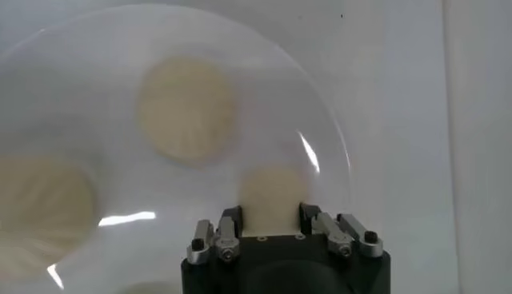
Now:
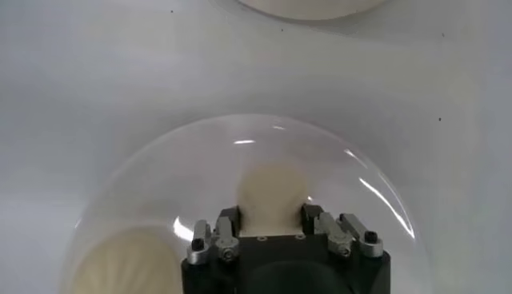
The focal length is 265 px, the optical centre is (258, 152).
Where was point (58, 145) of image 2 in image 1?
out of view
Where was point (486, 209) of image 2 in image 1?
[394, 91]
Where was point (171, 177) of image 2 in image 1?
[69, 82]
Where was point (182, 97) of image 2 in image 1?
out of view
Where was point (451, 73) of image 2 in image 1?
out of view
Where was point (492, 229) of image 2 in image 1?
[400, 108]
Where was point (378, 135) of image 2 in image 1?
[294, 28]
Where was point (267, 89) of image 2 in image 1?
out of view
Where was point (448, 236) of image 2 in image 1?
[367, 118]
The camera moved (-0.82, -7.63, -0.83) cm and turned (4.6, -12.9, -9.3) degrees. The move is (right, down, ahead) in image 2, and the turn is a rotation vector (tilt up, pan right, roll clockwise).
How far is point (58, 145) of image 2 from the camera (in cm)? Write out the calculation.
In image 1: out of view, so can't triangulate
Depth by eye ≈ 23.6 cm
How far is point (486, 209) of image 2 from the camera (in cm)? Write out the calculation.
In image 1: (394, 91)
Lens distortion: small
Corrected for the turn = (394, 91) rotated by (-4.6, 12.9, 9.3) degrees = (486, 136)
Parallax in y = 136 - 209 = -73 px
Pixels from centre = 136 - 152 = -16 px
Depth = (focal length × move down - pixels from centre × move ahead) / parallax = (265 × (-7.63) - (-16) × (-0.83)) / (-73) = (-2021.95 - 13.28) / (-73) = -2035.23 / (-73) = 27.9 cm
